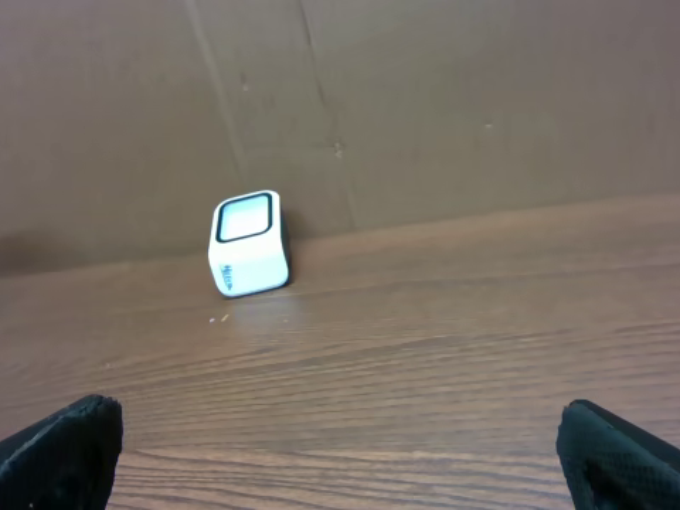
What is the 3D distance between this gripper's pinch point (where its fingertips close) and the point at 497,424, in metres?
0.25

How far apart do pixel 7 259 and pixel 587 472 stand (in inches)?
40.36

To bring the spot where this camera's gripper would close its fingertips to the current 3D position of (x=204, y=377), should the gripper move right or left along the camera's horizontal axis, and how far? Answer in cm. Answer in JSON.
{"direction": "left", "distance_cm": 12.6}

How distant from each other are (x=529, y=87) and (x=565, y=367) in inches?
13.25

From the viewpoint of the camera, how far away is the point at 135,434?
1.251ft

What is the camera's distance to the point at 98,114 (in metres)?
0.67

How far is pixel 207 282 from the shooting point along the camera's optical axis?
0.62 meters

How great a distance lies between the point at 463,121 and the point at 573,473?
1.701 ft

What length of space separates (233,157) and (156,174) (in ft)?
0.44

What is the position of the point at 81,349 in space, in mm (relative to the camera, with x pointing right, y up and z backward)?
(-301, -110, -534)

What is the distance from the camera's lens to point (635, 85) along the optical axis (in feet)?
1.63

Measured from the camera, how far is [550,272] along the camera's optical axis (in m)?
0.45

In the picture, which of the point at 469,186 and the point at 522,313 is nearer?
the point at 522,313

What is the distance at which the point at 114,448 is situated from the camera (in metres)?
0.09

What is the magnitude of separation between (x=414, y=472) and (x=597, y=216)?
1.266 feet

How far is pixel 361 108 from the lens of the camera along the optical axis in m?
0.57

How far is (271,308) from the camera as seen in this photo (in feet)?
1.68

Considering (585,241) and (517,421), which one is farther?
(585,241)

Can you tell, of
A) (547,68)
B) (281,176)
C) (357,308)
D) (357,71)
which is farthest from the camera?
(281,176)

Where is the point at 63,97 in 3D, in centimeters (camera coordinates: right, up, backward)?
(-40.5, 23.1, -66.6)

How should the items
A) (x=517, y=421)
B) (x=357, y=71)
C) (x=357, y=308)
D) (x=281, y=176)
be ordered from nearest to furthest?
(x=517, y=421) < (x=357, y=308) < (x=357, y=71) < (x=281, y=176)

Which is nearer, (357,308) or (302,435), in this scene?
(302,435)

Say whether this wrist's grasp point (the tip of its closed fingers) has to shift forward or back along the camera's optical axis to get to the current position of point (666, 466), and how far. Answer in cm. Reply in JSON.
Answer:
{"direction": "back", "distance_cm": 3.0}

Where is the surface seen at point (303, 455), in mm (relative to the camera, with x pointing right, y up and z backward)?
(-25, -140, -320)

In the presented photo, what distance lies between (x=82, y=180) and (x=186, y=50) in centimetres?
29.4

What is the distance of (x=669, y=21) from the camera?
0.46 m

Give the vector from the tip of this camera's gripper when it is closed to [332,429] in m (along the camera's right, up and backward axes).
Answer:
(-0.006, -0.093, -0.240)
